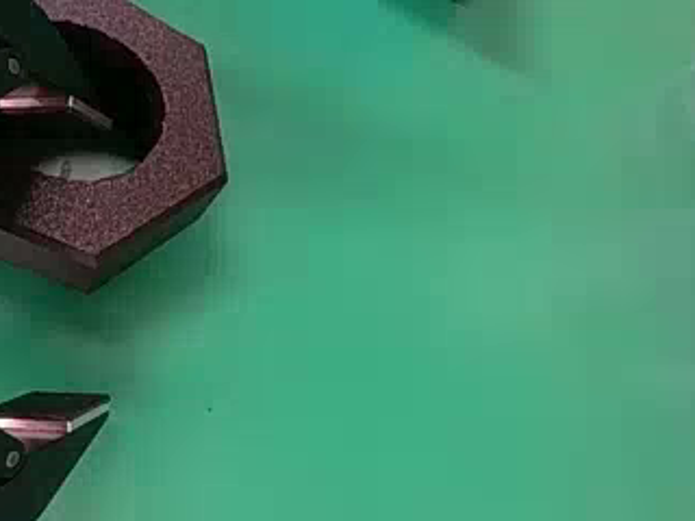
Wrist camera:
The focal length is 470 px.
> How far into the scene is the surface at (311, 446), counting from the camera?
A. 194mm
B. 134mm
A
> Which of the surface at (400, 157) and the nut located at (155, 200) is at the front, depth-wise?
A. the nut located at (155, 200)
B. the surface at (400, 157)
A
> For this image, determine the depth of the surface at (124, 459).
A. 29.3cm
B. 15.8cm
B
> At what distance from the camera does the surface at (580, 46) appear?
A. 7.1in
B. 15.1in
B
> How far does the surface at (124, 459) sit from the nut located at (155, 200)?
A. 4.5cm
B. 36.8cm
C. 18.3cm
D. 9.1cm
D
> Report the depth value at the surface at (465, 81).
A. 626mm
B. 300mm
B
